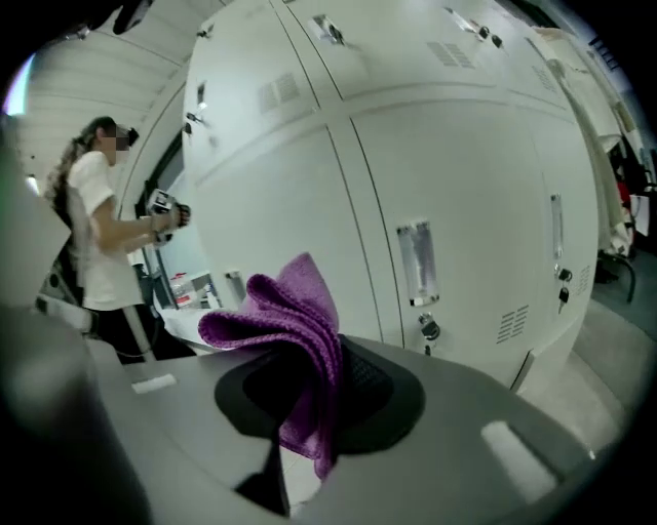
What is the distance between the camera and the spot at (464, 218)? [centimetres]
around 14.8 centimeters
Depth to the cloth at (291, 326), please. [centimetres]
around 8.5 centimeters
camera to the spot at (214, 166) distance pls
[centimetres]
around 21.0 centimeters
